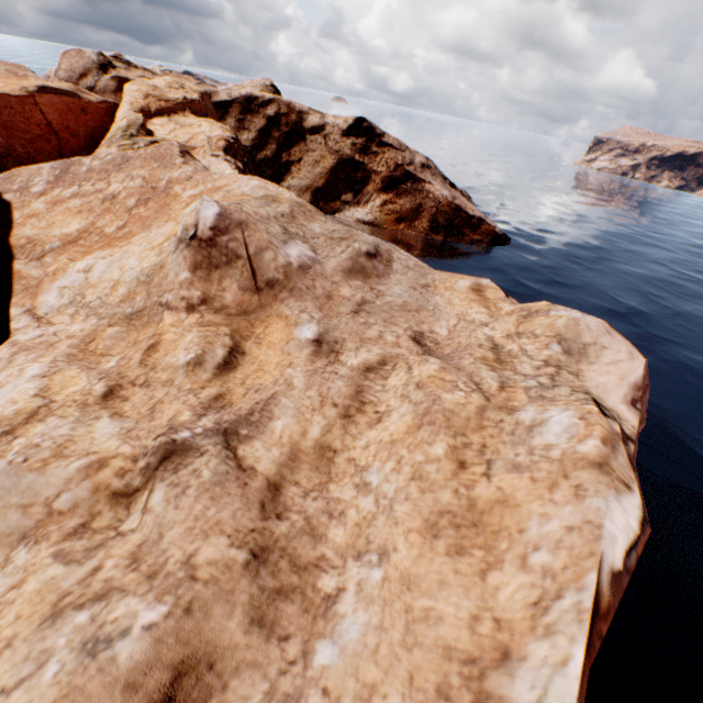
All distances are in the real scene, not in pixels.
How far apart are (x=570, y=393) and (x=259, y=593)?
7973 millimetres

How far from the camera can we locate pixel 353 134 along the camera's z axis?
1508 inches

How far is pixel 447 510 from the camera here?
22.5 feet

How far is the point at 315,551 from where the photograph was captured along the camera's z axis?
6730 mm

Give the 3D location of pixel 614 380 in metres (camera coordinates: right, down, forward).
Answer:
(6.85, 0.76, 9.16)

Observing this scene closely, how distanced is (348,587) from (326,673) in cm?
124

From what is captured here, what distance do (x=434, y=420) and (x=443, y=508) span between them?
6.30 feet

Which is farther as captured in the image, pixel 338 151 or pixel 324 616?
pixel 338 151

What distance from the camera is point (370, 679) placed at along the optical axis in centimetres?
502

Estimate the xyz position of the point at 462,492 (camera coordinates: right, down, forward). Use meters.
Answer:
(2.24, 2.83, 7.05)

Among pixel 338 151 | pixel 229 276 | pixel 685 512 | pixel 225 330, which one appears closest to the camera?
pixel 225 330

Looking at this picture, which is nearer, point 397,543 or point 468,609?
point 468,609

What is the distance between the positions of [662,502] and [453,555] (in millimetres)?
15351

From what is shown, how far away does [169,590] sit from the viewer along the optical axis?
5555 millimetres

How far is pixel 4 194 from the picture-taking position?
16.5 metres

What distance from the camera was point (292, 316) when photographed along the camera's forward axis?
10.7 meters

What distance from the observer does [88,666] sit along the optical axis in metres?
4.71

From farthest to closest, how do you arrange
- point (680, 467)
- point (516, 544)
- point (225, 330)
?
point (680, 467) → point (225, 330) → point (516, 544)

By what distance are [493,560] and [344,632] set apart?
2787 mm

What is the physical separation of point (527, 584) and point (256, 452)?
18.8ft

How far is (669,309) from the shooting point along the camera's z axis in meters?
33.8

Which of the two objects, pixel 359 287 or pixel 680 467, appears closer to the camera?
pixel 359 287

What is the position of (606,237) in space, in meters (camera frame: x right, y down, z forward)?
(38.30, -17.05, 52.72)
